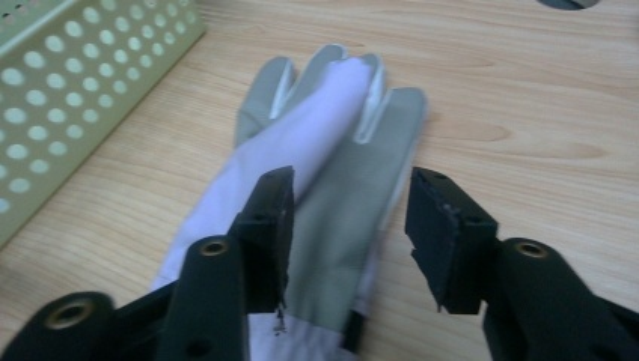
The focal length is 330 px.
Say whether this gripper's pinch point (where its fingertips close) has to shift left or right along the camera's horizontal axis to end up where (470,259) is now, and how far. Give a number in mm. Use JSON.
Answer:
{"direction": "right", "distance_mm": 25}

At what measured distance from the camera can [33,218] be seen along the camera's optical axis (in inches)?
8.26

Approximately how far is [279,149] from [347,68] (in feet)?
0.157

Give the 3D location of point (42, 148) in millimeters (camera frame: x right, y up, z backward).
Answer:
(-172, 20, -202)

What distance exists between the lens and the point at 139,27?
23.7cm

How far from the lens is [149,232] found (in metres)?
0.195

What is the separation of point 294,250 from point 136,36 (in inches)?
8.08

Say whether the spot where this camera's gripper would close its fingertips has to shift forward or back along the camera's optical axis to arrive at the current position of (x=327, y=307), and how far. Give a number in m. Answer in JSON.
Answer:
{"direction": "forward", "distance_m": 0.021}

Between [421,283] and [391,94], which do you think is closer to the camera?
[421,283]

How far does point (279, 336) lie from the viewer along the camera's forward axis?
4.31 inches

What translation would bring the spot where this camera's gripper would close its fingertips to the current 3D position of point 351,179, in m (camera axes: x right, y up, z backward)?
(0.008, 0.007, -0.054)

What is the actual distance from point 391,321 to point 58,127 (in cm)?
22.9

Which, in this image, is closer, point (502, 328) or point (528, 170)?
point (502, 328)

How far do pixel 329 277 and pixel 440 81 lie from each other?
0.549 feet

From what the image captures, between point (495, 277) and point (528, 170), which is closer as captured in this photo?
point (495, 277)

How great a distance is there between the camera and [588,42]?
0.236m

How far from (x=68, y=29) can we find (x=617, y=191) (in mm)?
324

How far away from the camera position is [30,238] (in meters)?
0.202

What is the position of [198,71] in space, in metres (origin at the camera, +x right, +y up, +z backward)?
(-0.101, 0.091, -0.273)

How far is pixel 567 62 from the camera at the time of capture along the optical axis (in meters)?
0.228

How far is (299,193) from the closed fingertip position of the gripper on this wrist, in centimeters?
3.9

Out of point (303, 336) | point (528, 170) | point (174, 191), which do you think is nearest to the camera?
point (303, 336)

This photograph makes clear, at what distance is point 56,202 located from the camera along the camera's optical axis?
0.215 m

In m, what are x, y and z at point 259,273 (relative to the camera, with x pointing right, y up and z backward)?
(-0.014, -0.022, -0.076)

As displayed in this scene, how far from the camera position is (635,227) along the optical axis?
0.163m

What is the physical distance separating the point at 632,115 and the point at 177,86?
316 millimetres

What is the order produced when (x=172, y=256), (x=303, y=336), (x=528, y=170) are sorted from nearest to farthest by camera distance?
(x=303, y=336) < (x=172, y=256) < (x=528, y=170)
